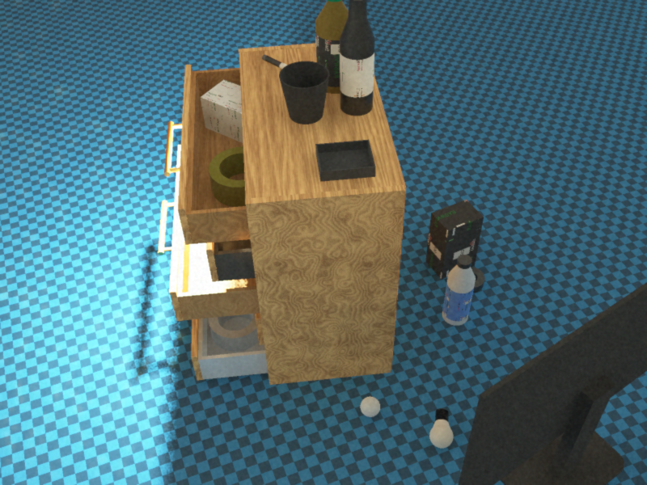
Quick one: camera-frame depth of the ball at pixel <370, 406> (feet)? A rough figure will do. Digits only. 5
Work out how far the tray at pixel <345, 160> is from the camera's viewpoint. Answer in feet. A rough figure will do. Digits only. 4
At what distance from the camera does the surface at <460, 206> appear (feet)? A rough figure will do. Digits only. 5
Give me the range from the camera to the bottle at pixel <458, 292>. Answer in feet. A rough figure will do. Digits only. 5
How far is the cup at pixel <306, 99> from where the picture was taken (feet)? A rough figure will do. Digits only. 4
